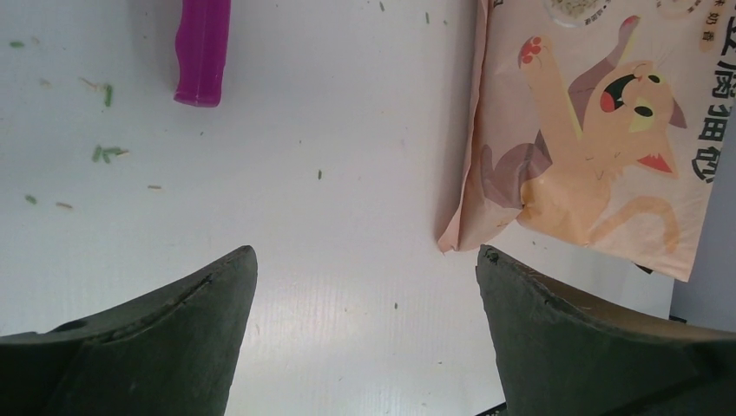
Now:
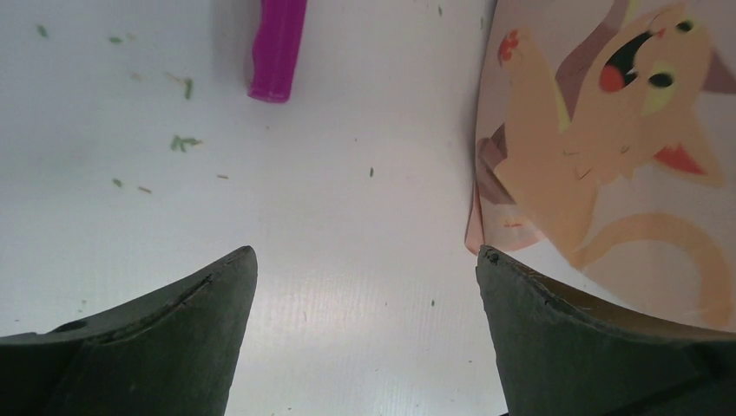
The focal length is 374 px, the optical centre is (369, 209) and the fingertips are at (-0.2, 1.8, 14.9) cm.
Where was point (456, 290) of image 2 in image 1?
[419, 292]
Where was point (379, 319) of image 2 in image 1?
[339, 326]
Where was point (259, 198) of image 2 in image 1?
[197, 207]
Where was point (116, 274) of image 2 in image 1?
[36, 299]
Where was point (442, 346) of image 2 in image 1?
[409, 350]
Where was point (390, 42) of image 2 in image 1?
[330, 41]
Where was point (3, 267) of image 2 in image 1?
out of view
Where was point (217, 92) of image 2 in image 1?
[141, 98]
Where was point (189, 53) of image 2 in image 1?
[105, 57]
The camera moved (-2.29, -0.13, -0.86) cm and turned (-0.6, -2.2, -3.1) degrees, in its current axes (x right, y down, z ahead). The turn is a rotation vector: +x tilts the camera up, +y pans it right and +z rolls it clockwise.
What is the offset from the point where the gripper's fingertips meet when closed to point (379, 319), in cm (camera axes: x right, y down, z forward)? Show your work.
In image 1: (339, 326)
Lens distortion: small
With the camera's turn undone = (339, 326) rotated by (0.6, 2.2, 3.1) degrees = (347, 320)
Shift in x = 347 - 379 = -32 px
Pixels from centre = 347 - 369 = -22 px
Depth = (focal length * move right - pixels from centre * move ahead) / shift = (374 * (-2.29) - (-22) * (-0.86)) / (-32) = (-856.46 - 18.92) / (-32) = -875.38 / (-32) = 27.4 cm
Right of the camera = (x - centre x) * depth / focal length = (379 - 369) * 27.4 / 374 = 0.7 cm
Down from the camera = (y - centre y) * depth / focal length = (319 - 209) * 27.4 / 374 = 8.1 cm
Offset = (right, down, depth) - fingertips = (0.7, 8.1, 27.4) - (-0.2, 1.8, 14.9) = (0.9, 6.3, 12.5) cm
Between the fingers? no
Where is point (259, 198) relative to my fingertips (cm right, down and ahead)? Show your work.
In image 1: (197, 207)
Lens distortion: small
With the camera's turn undone = (197, 207) rotated by (0.6, 2.2, 3.1) degrees = (215, 194)
Shift in x = 215 - 259 = -44 px
Pixels from centre = 215 - 369 = -154 px
Depth = (focal length * move right - pixels from centre * move ahead) / shift = (374 * (-2.29) - (-154) * (-0.86)) / (-44) = (-856.46 - 132.44) / (-44) = -988.9 / (-44) = 22.5 cm
Right of the camera = (x - centre x) * depth / focal length = (259 - 369) * 22.5 / 374 = -6.6 cm
Down from the camera = (y - centre y) * depth / focal length = (198 - 209) * 22.5 / 374 = -0.7 cm
Offset = (right, down, depth) - fingertips = (-6.6, -0.7, 22.5) - (-0.2, 1.8, 14.9) = (-6.4, -2.5, 7.6) cm
Between the fingers? no
